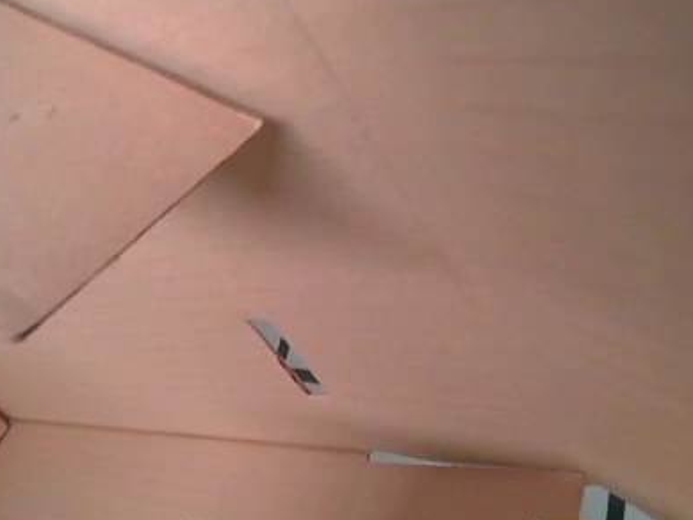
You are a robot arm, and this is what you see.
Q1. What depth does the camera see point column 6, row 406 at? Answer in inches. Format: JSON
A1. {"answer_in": 8.4}

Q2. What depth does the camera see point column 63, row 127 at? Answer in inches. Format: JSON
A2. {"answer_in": 2.8}

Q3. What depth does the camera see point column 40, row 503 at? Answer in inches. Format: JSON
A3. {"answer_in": 7.6}

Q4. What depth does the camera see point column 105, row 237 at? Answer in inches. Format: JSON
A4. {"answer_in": 2.5}

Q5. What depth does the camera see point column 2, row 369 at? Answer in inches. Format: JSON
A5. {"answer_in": 7.5}

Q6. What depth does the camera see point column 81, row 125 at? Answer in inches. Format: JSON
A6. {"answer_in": 2.9}

